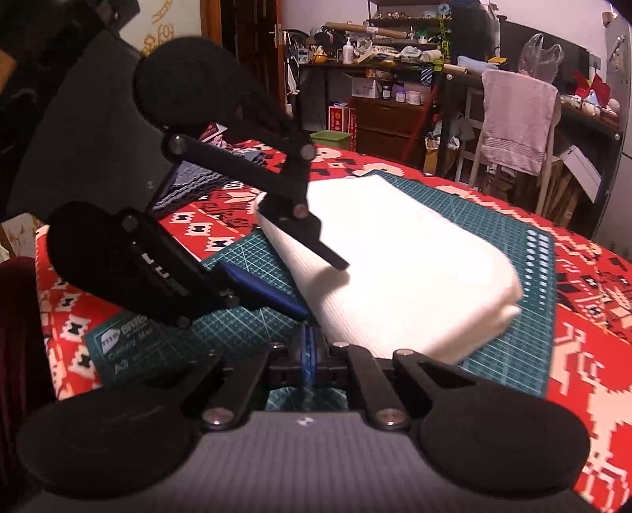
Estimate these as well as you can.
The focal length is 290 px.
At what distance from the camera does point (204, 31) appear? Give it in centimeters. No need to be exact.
130 centimeters
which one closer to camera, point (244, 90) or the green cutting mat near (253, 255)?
Point (244, 90)
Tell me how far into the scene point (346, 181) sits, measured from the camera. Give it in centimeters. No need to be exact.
30 centimeters
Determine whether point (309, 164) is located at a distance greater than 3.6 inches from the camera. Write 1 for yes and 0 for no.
1
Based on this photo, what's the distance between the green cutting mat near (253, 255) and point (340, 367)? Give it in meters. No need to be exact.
0.19 meters
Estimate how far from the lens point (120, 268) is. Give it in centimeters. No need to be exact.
12 centimeters
